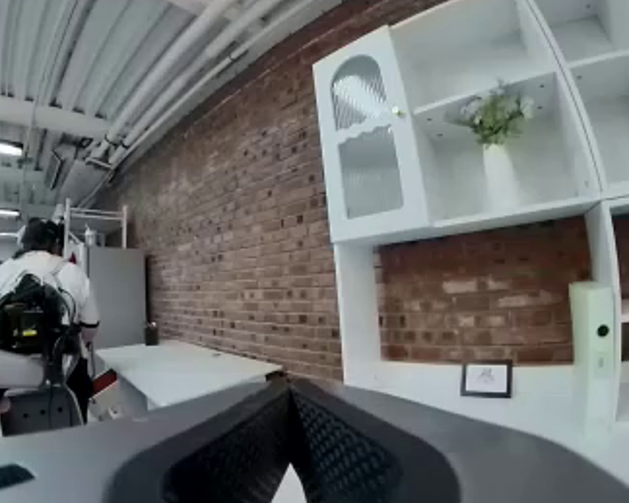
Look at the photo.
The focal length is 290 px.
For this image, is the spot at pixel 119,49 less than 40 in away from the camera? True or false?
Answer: false
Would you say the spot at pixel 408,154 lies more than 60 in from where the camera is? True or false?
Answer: false
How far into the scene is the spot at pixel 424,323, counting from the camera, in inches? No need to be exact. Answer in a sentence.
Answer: The spot at pixel 424,323 has a depth from the camera of 42 in.
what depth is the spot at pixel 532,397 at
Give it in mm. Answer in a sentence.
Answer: The depth of the spot at pixel 532,397 is 721 mm.
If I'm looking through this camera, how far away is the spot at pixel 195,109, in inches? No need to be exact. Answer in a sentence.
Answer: The spot at pixel 195,109 has a depth from the camera of 86 in.
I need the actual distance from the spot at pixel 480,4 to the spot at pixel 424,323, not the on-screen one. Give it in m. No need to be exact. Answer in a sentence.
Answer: The distance separating the spot at pixel 480,4 and the spot at pixel 424,323 is roughly 1.08 m.
